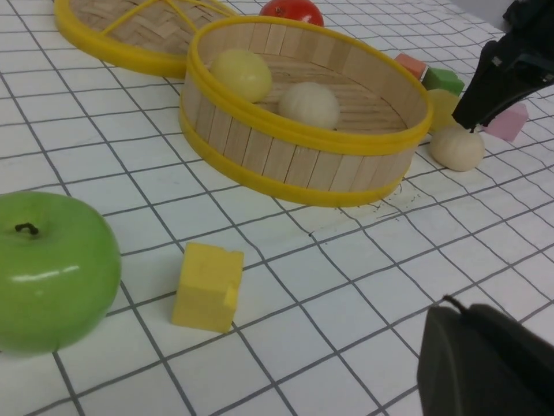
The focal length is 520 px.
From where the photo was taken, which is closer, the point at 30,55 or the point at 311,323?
the point at 311,323

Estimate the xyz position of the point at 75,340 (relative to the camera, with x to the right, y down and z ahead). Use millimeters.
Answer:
(-100, 65, 254)

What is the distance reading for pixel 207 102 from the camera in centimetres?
40.3

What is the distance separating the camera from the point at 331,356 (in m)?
0.31

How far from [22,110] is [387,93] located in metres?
0.34

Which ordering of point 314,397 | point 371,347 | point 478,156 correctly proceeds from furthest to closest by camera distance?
point 478,156 → point 371,347 → point 314,397

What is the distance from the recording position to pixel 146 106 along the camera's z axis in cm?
46.4

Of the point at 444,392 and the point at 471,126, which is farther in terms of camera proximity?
the point at 471,126

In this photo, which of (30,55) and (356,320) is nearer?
(356,320)

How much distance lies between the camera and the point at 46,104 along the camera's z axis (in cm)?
42.4

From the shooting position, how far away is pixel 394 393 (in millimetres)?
300

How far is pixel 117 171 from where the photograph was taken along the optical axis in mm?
385

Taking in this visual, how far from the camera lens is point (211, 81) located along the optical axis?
15.61 inches

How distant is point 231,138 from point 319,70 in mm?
200

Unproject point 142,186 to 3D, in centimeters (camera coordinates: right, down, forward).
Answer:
(-9.9, -1.6, 38.1)

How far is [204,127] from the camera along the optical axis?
41.5 centimetres

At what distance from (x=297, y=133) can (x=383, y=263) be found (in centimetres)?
11.4

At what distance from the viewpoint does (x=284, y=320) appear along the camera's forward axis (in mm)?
319

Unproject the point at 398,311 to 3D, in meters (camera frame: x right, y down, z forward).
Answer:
(0.081, 0.069, 0.353)

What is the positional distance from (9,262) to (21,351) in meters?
0.05

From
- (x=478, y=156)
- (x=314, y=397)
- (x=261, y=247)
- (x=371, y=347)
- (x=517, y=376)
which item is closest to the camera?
(x=517, y=376)

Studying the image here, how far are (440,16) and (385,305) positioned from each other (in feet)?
2.56

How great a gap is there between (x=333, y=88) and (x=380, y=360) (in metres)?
0.31
